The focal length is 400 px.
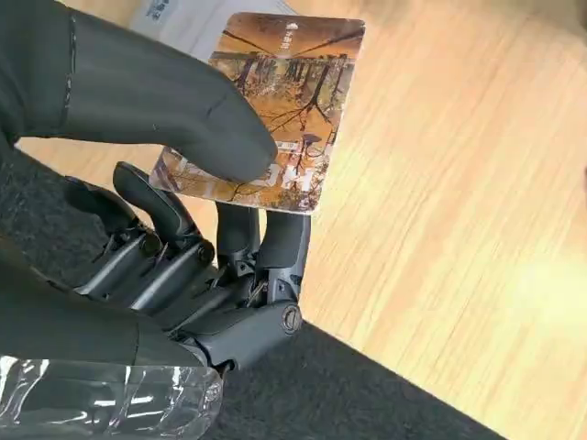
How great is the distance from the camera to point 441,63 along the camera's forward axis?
0.328 m

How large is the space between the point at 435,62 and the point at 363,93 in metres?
0.074

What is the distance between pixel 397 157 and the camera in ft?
1.021

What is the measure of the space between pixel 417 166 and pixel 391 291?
10.0 cm

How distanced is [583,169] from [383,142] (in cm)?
22.7

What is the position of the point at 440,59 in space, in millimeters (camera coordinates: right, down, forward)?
(117, -129, 328)

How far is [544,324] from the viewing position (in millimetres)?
378

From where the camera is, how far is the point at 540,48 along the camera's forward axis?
1.214ft

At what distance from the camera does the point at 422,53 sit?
32.1cm

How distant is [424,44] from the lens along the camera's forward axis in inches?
12.64

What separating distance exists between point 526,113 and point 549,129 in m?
0.033

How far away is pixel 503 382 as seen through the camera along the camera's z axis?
0.355 meters

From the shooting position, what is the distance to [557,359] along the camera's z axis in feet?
1.260

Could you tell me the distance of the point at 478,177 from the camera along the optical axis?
1.134 feet

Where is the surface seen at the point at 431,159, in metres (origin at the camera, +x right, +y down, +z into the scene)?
(0.109, -0.048, 0.325)

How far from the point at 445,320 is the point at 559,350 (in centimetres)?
14.3

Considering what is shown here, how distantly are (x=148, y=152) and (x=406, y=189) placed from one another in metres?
0.193

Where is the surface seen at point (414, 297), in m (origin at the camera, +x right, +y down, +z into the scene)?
(0.094, 0.061, 0.318)
